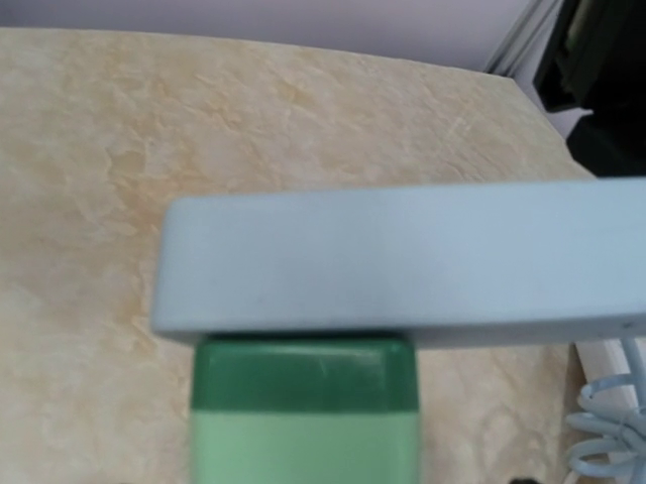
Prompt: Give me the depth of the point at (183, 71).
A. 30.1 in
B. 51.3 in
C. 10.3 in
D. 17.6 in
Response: D

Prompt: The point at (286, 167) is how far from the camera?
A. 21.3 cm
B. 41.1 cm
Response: B

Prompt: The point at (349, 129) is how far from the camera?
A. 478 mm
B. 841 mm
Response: A

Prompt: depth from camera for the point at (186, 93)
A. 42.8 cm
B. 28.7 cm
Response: A

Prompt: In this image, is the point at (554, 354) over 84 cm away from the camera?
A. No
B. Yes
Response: A

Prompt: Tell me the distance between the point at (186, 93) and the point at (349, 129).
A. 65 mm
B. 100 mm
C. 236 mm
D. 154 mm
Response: D

